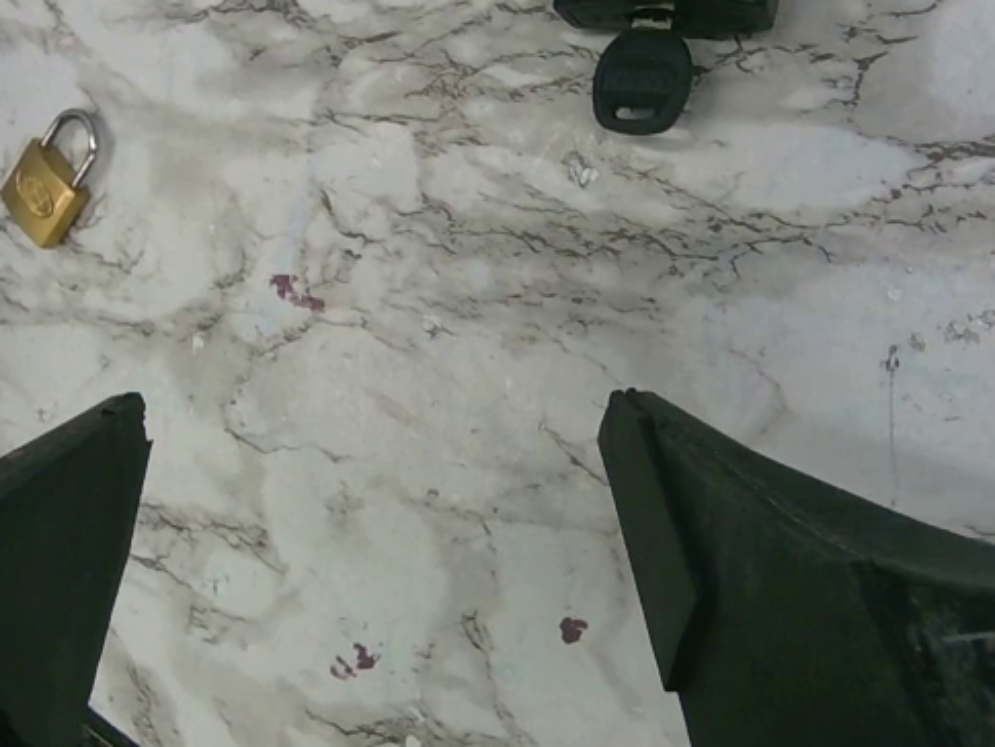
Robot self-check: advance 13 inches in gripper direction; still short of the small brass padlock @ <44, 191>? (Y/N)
N
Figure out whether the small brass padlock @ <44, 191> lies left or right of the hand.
left
